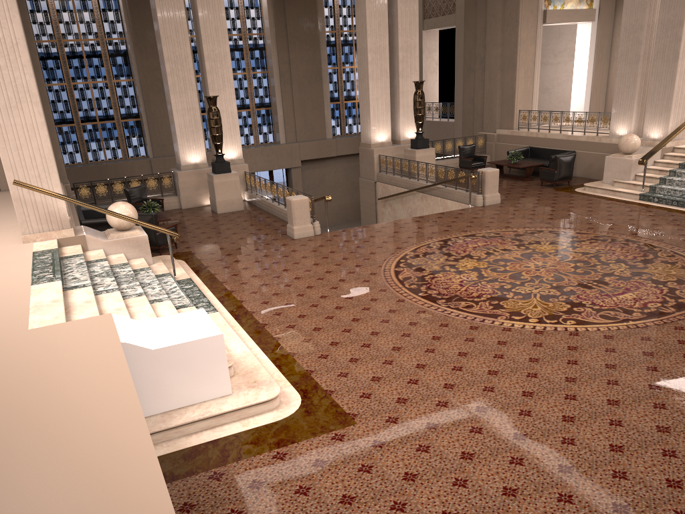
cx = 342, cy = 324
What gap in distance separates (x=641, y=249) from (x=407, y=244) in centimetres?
407

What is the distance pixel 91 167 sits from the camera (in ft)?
67.9

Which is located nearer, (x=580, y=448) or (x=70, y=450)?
(x=70, y=450)

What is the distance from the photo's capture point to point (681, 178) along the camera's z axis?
13335mm

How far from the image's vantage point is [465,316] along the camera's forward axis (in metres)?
7.86

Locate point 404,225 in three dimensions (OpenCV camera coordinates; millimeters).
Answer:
(1330, -2123, 12669)

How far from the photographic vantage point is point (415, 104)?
16760 millimetres

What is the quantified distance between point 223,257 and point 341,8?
16.9 m

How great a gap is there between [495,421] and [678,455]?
1.49 metres

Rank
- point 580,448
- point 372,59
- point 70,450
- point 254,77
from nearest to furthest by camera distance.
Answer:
1. point 70,450
2. point 580,448
3. point 372,59
4. point 254,77

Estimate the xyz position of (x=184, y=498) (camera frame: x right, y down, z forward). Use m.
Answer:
(-1.26, 1.39, 4.71)

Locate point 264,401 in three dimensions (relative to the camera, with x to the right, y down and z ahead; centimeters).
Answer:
(-77, 75, 580)

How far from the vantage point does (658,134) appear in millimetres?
14488

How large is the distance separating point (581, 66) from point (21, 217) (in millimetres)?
19394

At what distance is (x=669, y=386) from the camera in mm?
5858

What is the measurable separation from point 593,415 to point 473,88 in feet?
58.5

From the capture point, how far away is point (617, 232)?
36.6ft

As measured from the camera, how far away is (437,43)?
23.0 m

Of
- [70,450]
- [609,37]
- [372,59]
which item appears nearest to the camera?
[70,450]

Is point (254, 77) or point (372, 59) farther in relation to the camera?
point (254, 77)

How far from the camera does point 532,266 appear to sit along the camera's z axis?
9615 mm

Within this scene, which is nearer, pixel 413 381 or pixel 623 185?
pixel 413 381

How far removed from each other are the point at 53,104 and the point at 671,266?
20.0 meters
